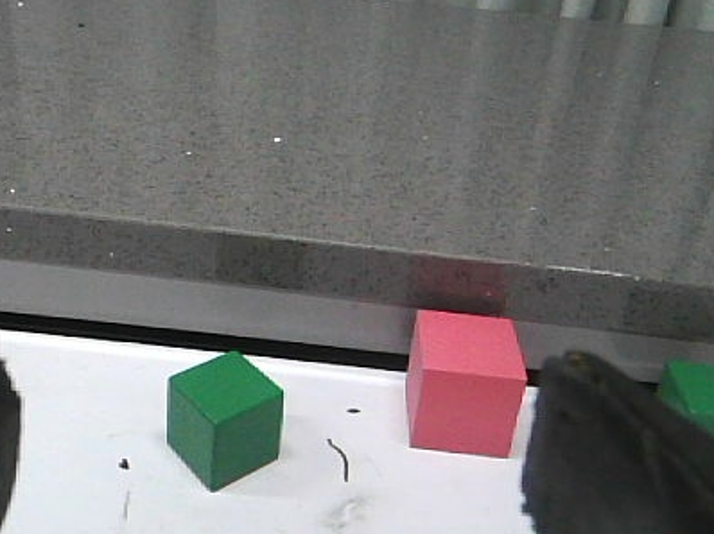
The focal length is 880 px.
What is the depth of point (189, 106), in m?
0.738
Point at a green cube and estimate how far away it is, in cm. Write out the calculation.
Location: (226, 407)
Endpoints: (170, 445), (281, 390)
Size in the image = sqrt((281 - 170)^2 + (445 - 390)^2) = 124 px
True size: about 7.4 cm
Depth = focal length * true size / size in the image = 880 * 7.4 / 124 = 52.5 cm
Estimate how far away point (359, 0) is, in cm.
110.2
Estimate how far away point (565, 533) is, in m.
0.102
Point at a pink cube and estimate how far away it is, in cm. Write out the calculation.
Location: (465, 362)
Endpoints: (457, 450), (474, 317)
Size in the image = sqrt((474 - 457)^2 + (450 - 317)^2) = 134 px
True size: about 8.1 cm
Depth = focal length * true size / size in the image = 880 * 8.1 / 134 = 53.2 cm
